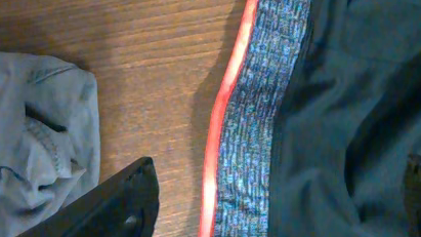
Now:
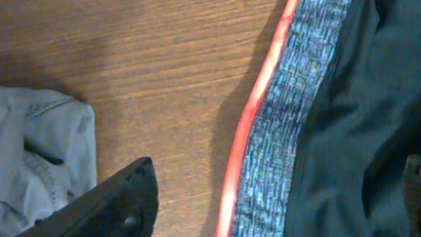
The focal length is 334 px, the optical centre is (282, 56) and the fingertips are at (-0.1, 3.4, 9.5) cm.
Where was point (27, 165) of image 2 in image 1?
[29, 131]
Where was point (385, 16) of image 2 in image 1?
out of view
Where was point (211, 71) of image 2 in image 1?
[216, 40]
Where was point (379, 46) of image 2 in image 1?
[353, 18]
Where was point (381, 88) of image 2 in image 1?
[359, 61]
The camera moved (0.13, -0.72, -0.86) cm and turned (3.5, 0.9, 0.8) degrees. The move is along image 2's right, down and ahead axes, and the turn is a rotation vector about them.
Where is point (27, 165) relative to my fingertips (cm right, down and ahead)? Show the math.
Same point in image 1: (29, 131)
Lens distortion: small
Corrected for the turn = (29, 131) rotated by (-3.5, -0.9, -0.8) degrees = (18, 158)
Shift in x = 18 - 27 = -9 px, too small to triangulate
Estimated depth ≈ 18.9 cm
Right of the camera ≈ -14.7 cm
Down from the camera ≈ 6.3 cm
Offset = (right, down, depth) - fingertips = (-14.7, 6.3, 18.9) - (-0.1, 3.4, 9.5) = (-14.6, 2.9, 9.4) cm
If I closed now, would that point be between the fingertips? no
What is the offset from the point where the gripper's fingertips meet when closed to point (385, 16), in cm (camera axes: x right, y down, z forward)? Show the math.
Same point in image 1: out of view, so can't triangulate
Estimated depth ≈ 25.4 cm
Right of the camera = (x - centre x) * depth / focal length = (385 - 282) * 25.4 / 334 = 7.8 cm
Down from the camera = (y - centre y) * depth / focal length = (16 - 56) * 25.4 / 334 = -3.0 cm
Offset = (right, down, depth) - fingertips = (7.8, -3.0, 25.4) - (-0.1, 3.4, 9.5) = (7.9, -6.4, 15.9) cm
If I closed now, would that point be between the fingertips? no
